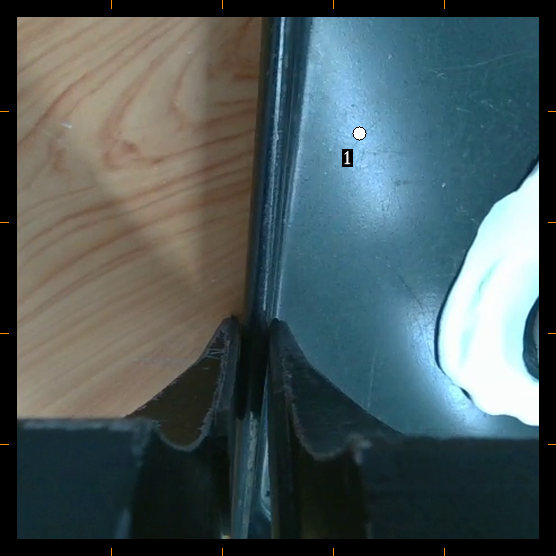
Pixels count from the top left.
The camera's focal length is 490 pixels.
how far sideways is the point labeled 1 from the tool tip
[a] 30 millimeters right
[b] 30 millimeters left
a
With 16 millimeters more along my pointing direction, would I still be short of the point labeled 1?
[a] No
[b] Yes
b
